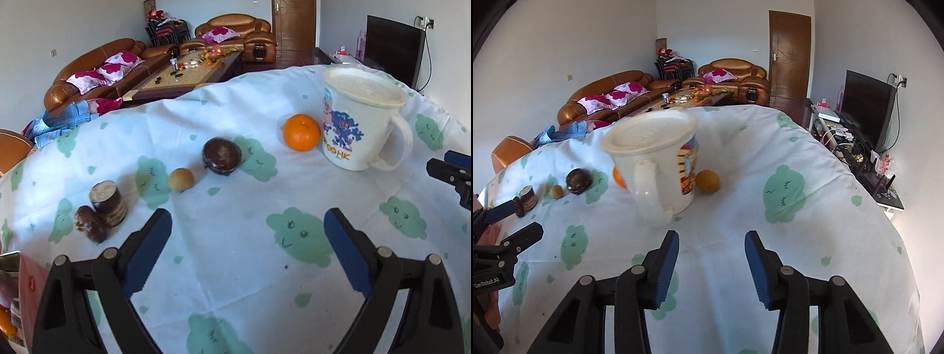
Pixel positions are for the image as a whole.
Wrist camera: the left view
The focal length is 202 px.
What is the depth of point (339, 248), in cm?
8.2
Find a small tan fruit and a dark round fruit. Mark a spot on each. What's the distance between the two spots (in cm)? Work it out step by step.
Small tan fruit: pixel (180, 179), depth ≈ 19.9 cm
Dark round fruit: pixel (221, 156), depth ≈ 21.0 cm
Gap across the image ≈ 4.8 cm
Depth gap = 21.0 - 19.9 = 1.1 cm
Distance = √(gap across the image² + depth gap²) = √(4.8² + 1.1²) = 4.9 cm
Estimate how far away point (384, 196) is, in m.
0.18
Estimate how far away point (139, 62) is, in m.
2.38
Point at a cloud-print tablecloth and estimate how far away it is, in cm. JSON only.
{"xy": [239, 275], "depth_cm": 13.7}
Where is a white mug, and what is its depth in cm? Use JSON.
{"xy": [361, 120], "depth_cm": 16.4}
